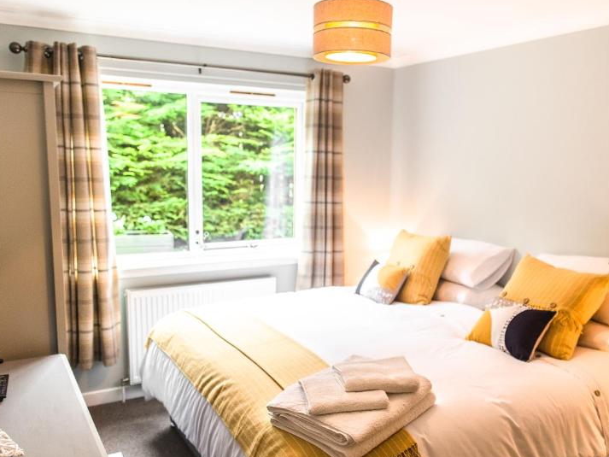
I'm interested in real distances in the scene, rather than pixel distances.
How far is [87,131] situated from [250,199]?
1.31 meters

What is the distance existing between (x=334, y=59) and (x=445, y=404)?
157 cm

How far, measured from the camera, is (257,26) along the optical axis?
3.65 meters

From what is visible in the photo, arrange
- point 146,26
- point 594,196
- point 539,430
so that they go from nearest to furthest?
point 539,430 → point 594,196 → point 146,26

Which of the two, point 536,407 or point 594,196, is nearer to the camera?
point 536,407

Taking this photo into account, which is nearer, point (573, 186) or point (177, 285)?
point (573, 186)

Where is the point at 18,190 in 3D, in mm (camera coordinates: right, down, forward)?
(-1167, -155, 2407)

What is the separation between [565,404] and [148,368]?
86.4 inches

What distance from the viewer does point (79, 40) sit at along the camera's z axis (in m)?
3.56

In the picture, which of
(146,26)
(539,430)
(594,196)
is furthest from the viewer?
(146,26)

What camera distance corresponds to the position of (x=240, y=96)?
422cm

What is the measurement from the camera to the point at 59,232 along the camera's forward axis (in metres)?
2.47

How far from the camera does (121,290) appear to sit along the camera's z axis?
3.83m

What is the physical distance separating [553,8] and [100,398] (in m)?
3.63

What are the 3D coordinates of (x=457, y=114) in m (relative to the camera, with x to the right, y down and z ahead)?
(1.10, -0.82, 4.06)

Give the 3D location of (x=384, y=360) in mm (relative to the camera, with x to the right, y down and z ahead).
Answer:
(323, 532, 2262)

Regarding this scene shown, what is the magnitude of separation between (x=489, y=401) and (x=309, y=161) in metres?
2.53

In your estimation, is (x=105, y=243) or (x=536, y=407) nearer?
(x=536, y=407)

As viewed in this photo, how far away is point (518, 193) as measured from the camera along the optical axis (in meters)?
3.60

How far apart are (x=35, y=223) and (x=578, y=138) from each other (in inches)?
112

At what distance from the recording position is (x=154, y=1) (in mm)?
3144

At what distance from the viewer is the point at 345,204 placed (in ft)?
15.0

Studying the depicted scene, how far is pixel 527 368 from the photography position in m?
2.42
